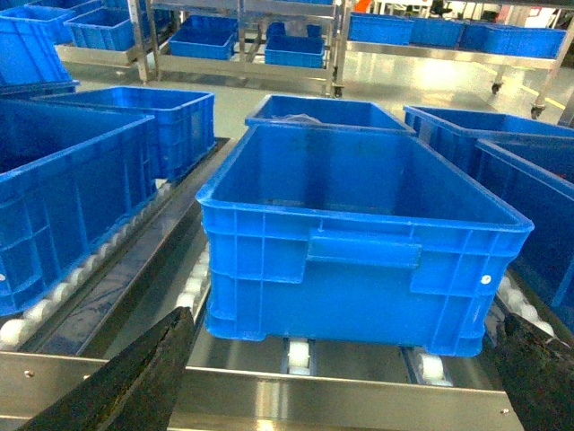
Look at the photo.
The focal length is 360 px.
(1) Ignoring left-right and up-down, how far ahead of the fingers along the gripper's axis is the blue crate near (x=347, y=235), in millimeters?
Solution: 185
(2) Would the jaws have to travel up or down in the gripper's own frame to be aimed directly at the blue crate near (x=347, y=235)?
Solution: down
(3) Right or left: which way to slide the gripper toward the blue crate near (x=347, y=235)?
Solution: right
